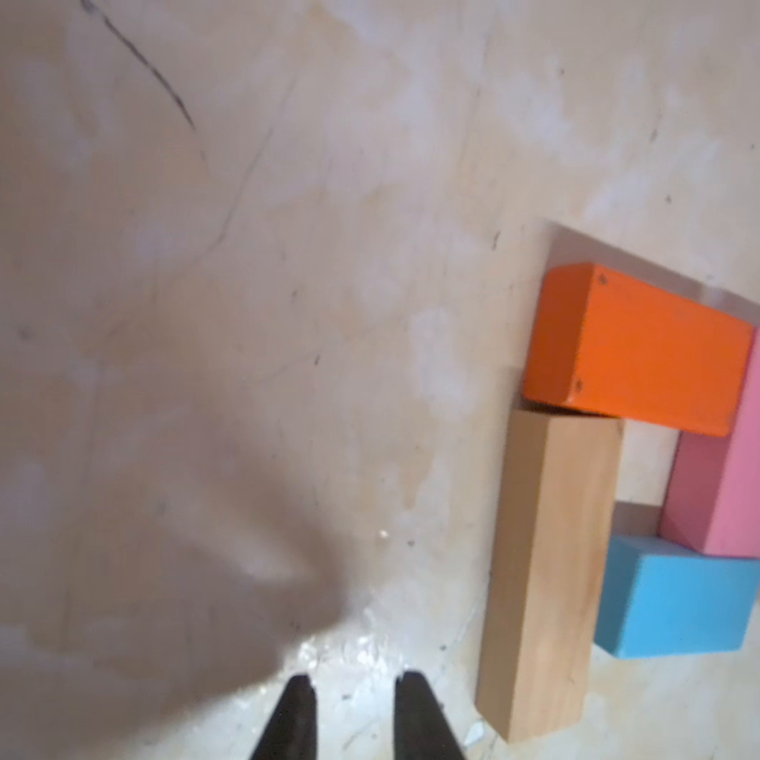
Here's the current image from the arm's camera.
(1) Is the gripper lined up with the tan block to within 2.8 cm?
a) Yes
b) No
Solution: b
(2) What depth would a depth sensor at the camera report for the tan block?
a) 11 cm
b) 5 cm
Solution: a
